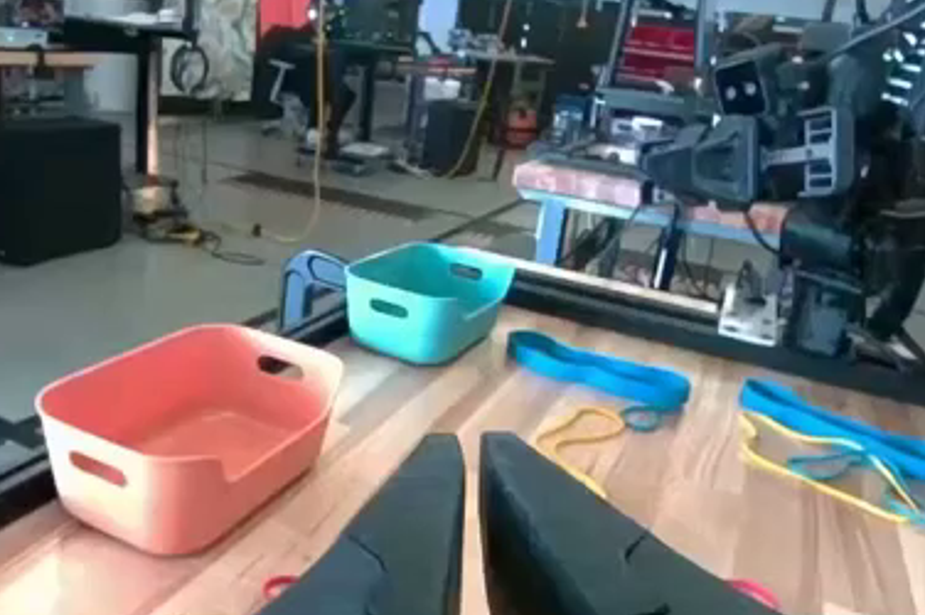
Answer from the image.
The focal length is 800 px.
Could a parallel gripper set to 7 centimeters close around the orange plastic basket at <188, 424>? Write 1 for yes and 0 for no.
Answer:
0
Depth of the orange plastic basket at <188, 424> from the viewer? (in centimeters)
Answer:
The orange plastic basket at <188, 424> sits about 47.5 centimeters away.
